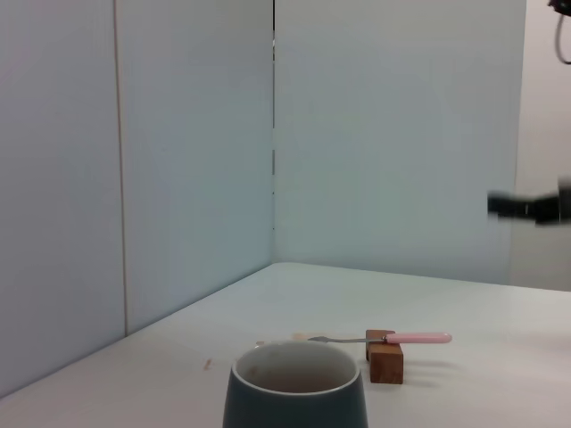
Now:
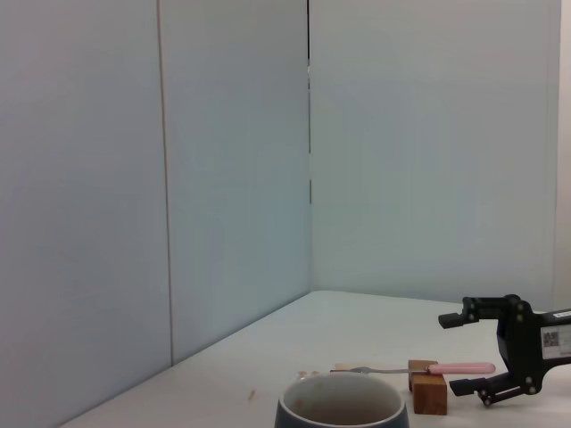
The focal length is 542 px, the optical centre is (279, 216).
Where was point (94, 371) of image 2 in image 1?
[40, 341]
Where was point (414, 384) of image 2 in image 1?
[371, 353]
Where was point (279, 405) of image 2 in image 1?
[232, 373]
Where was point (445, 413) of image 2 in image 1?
[401, 382]
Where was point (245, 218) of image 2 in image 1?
[205, 186]
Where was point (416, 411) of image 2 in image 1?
[372, 380]
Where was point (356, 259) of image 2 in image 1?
[318, 231]
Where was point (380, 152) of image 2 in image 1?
[344, 122]
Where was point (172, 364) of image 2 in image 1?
[126, 334]
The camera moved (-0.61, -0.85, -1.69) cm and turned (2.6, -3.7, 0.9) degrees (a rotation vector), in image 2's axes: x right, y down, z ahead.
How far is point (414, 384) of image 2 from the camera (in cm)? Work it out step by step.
In image 1: (371, 353)
Lens distortion: small
Corrected for the turn = (371, 353) rotated by (-2.6, 3.7, -0.9) degrees = (411, 380)
Disparity in y = 380 - 384 = -4 px, too small to triangulate
Estimated depth ≈ 50.4 cm
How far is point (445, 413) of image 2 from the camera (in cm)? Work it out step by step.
In image 1: (401, 382)
Lens distortion: small
Corrected for the turn = (401, 382) rotated by (-2.6, 3.7, -0.9) degrees = (443, 410)
Disparity in y = 410 - 413 = -3 px, too small to triangulate
Estimated depth ≈ 50.4 cm
